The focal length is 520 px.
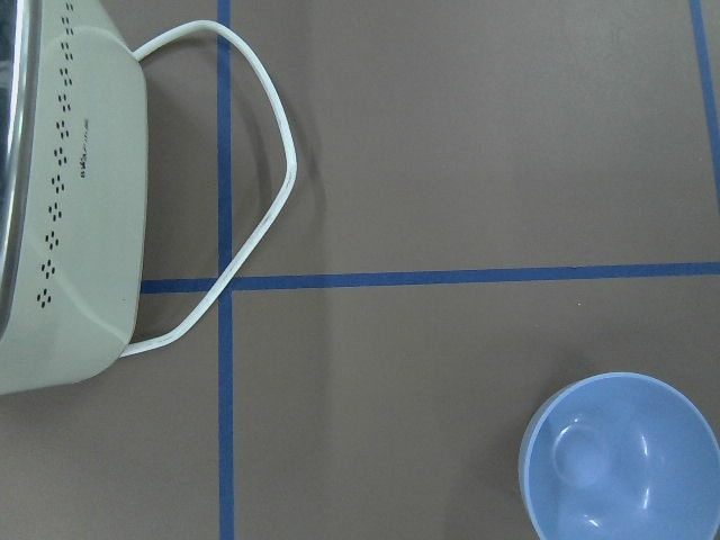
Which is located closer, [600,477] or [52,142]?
[52,142]

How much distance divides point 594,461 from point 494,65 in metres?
0.320

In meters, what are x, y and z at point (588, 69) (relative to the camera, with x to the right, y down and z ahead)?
(0.190, -0.168, 0.432)

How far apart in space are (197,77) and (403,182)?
0.181 meters

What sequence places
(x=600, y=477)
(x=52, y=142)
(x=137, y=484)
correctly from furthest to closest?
(x=600, y=477)
(x=137, y=484)
(x=52, y=142)

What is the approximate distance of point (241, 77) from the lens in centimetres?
41.0

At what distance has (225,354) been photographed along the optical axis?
382 mm

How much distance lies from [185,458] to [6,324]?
19.8cm

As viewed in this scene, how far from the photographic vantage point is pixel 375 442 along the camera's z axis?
0.382 metres

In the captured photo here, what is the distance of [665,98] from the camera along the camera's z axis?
0.434m

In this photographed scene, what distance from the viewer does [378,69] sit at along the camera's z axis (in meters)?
0.419

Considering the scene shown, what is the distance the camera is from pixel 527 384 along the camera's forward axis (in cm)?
39.7

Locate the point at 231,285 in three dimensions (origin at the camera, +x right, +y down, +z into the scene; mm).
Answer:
(-96, 10, 389)

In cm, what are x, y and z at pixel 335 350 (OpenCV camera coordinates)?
(-1.8, 5.8, 38.8)

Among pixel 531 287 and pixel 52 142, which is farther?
pixel 531 287

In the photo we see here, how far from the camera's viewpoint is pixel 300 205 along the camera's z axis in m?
0.400

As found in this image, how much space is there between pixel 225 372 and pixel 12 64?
234 mm

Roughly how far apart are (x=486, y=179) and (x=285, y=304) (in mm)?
186

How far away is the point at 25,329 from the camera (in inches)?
8.79

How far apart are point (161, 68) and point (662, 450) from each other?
474 mm

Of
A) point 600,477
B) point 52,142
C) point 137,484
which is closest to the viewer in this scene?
point 52,142

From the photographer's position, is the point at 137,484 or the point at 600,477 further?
the point at 600,477

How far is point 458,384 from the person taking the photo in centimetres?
39.2
